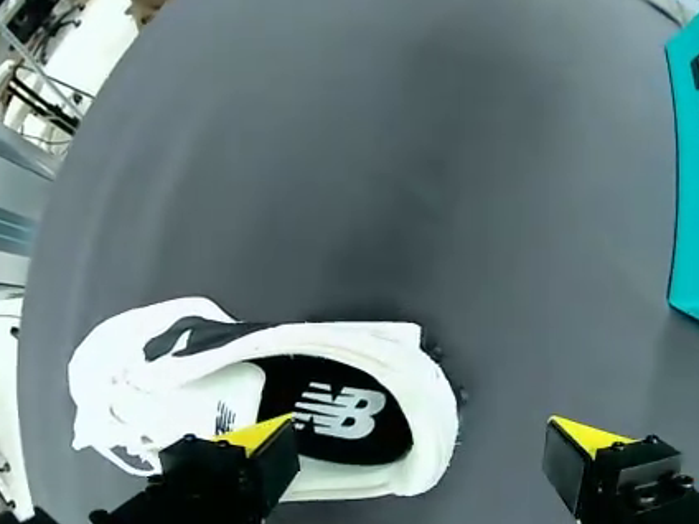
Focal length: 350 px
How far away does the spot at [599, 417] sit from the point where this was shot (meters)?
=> 0.192 meters.
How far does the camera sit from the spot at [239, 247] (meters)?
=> 0.248 meters.
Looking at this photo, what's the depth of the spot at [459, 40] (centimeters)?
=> 26.3 centimeters.
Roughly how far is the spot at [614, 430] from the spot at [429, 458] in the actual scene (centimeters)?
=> 19.8 centimeters.
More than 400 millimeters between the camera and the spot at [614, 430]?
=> No.
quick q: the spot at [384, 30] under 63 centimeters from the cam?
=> Yes.
